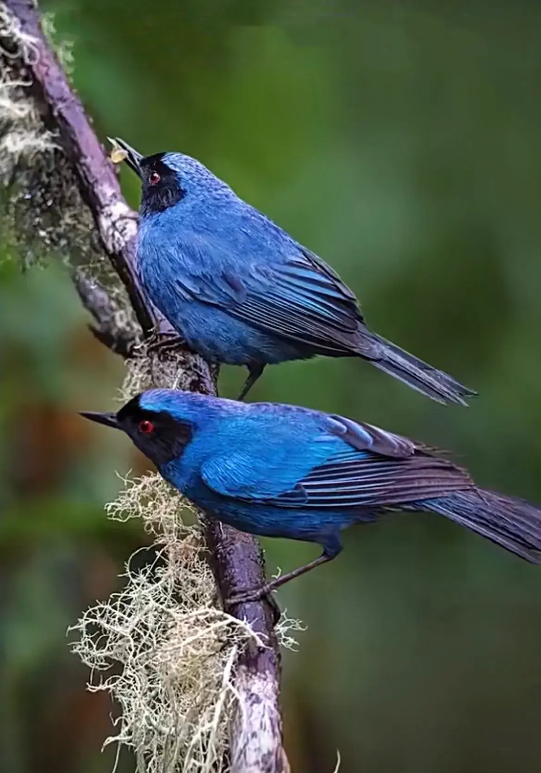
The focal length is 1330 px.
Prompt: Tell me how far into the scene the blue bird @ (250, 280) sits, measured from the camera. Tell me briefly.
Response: Roughly 38.6 centimetres from the viewpoint.

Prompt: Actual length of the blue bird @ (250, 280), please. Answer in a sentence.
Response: It measures roughly 12.8 centimetres.

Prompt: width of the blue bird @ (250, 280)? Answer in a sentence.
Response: It's about 4.3 centimetres across.

